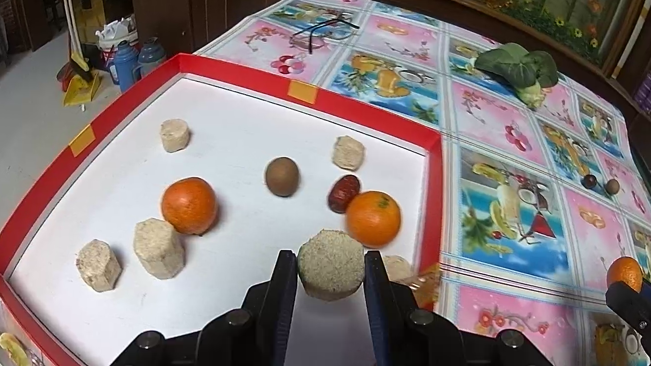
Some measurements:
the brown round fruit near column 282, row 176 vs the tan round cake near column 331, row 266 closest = The tan round cake
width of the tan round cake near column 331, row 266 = 2.6 centimeters
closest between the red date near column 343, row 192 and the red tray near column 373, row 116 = The red date
